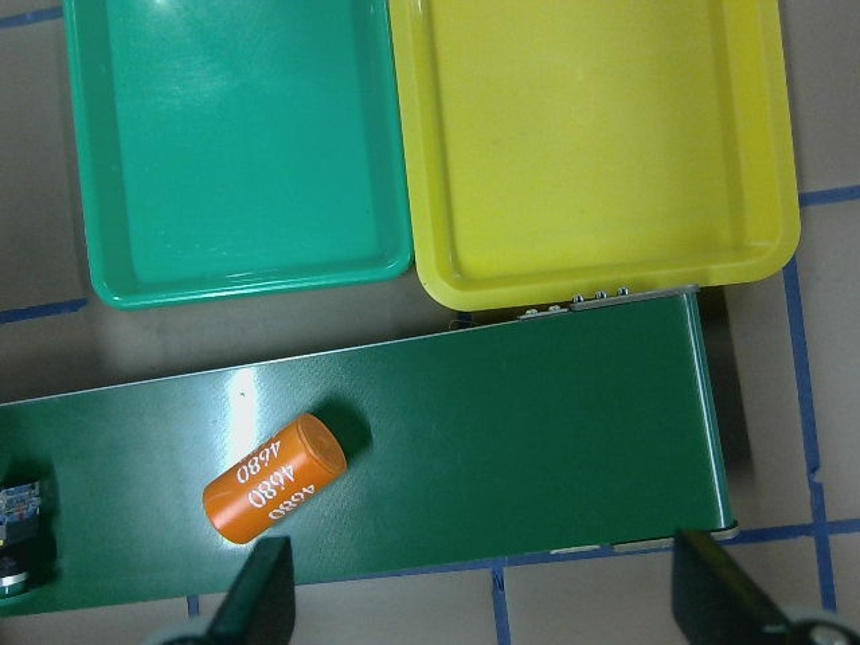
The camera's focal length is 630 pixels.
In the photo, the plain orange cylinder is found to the left of the gripper.
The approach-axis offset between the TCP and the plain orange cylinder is 8.9 inches.
